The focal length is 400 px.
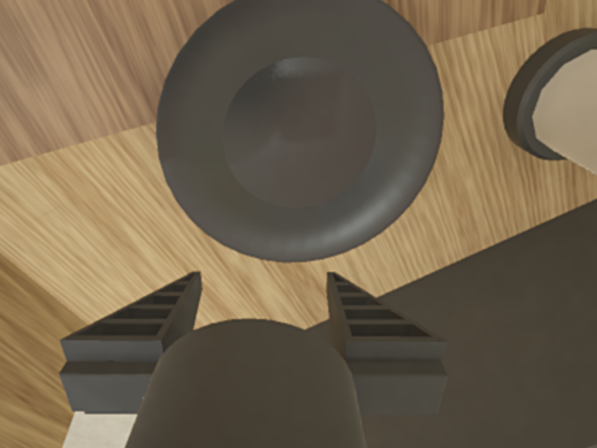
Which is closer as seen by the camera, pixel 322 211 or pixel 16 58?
pixel 16 58

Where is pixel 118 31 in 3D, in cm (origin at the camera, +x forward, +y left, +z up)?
(23.9, 10.9, 11.7)

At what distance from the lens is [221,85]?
0.26 metres

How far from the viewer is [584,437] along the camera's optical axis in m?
0.28

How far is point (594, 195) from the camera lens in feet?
1.18

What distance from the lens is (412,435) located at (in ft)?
1.07

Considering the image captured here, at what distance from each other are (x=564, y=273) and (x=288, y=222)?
264 mm

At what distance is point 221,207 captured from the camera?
29.8cm

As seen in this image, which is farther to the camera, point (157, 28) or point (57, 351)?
point (57, 351)

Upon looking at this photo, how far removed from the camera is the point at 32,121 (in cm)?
25.9

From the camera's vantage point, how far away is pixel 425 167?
29.6 centimetres

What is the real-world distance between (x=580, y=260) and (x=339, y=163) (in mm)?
255

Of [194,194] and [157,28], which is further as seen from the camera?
[194,194]

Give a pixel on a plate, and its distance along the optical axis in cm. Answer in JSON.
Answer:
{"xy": [300, 121], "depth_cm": 28.0}

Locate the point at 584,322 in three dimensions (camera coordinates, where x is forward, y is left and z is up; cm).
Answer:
(33.3, -23.6, -8.1)

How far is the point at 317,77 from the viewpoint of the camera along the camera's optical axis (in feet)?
0.87

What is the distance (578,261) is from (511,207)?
0.299 feet

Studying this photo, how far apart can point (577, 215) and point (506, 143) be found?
0.16 m
